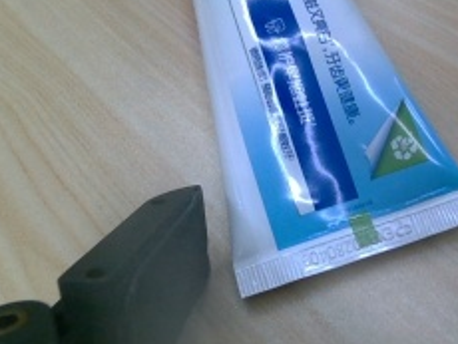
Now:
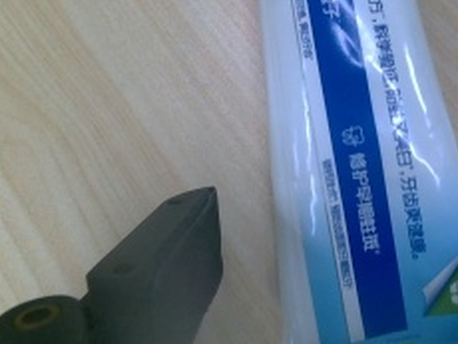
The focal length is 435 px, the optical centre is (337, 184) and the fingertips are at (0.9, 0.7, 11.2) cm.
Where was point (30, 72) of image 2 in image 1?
out of view
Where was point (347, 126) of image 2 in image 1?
[269, 20]
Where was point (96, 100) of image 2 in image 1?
[41, 71]
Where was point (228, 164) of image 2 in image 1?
[168, 102]
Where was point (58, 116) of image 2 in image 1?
[2, 88]
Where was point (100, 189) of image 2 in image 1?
[41, 141]
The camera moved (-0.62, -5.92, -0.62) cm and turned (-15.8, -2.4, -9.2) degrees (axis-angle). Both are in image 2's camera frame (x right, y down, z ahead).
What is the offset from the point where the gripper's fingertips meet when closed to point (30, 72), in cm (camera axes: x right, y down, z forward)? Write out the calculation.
In image 1: out of view, so can't triangulate
Depth: about 12.9 cm
Right of the camera = (x - centre x) * depth / focal length = (30 - 337) * 12.9 / 435 = -9.1 cm
Down from the camera = (y - centre y) * depth / focal length = (72 - 184) * 12.9 / 435 = -3.3 cm
From the fingertips = (right, down, depth) - fingertips = (-9.1, -3.3, 12.9) - (0.9, 0.7, 11.2) = (-10.0, -4.0, 1.7) cm
Between the fingers? no
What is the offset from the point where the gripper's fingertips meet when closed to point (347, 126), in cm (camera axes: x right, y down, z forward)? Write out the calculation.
In image 1: (269, 20)
Lens distortion: small
Without the rotation = (269, 20) rotated by (15.8, 2.4, 9.2) degrees = (320, -145)
Shift in y = -145 - 126 = -271 px
Pixels from centre = -145 - 184 = -329 px
Depth = (focal length * move down - pixels from centre * move ahead) / shift = (435 * (-5.92) - (-329) * (-0.62)) / (-271) = (-2575.2 - 203.98) / (-271) = -2779.18 / (-271) = 10.3 cm
Right of the camera = (x - centre x) * depth / focal length = (347 - 337) * 10.3 / 435 = 0.2 cm
Down from the camera = (y - centre y) * depth / focal length = (126 - 184) * 10.3 / 435 = -1.4 cm
From the fingertips = (right, down, depth) - fingertips = (0.2, -1.4, 10.3) - (0.9, 0.7, 11.2) = (-0.7, -2.1, -0.9) cm
Between the fingers? no
